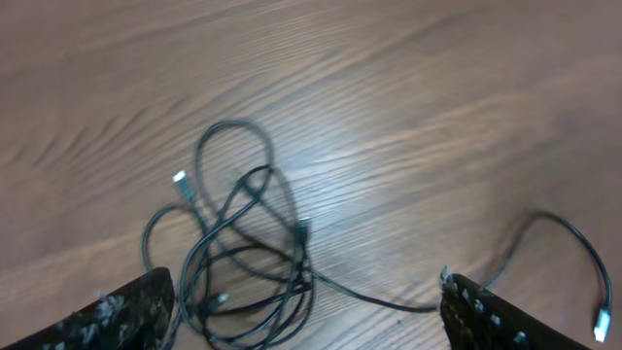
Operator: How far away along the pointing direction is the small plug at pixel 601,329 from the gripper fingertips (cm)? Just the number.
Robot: 16.8
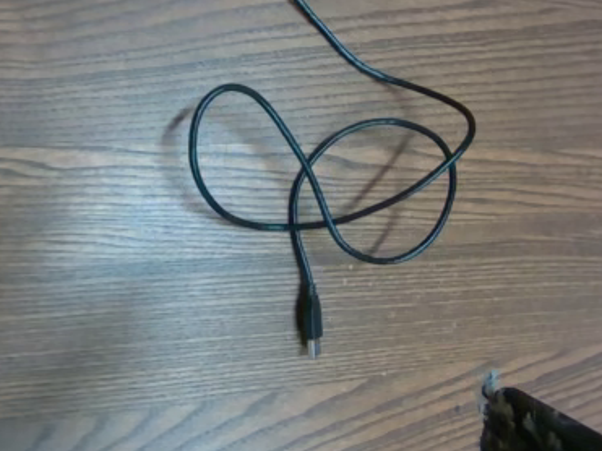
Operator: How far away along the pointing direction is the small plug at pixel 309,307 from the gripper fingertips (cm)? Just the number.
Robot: 22.1
